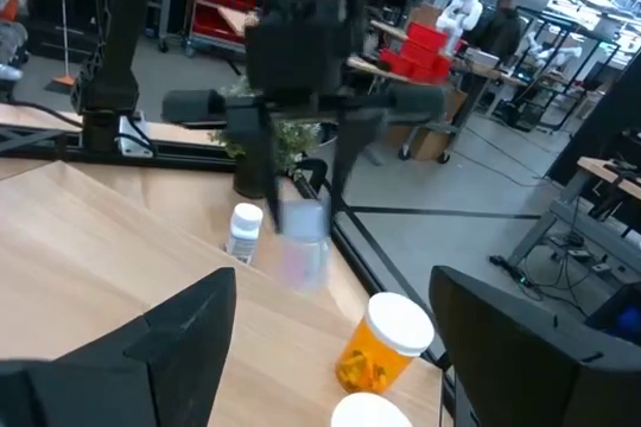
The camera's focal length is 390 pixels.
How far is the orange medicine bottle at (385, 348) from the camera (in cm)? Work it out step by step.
Actual span ~ 3.9 cm
Edge pixels: (354, 332), (409, 361)
Span in pixels = sqrt((409 - 354)**2 + (361 - 332)**2) = 62 px
Distance = focal length * actual span / span in pixels = 390 * 3.9 / 62 = 24.5 cm
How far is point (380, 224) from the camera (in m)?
2.47
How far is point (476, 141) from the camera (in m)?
4.92
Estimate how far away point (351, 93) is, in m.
0.25
